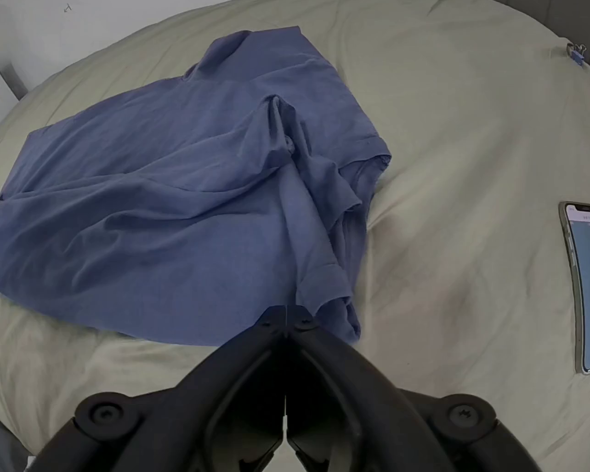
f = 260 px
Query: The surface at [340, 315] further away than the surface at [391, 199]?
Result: No.
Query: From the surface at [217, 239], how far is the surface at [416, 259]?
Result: 0.132 m.
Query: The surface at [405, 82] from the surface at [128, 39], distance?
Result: 0.905 m.
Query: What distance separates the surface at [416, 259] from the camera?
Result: 0.156 m.
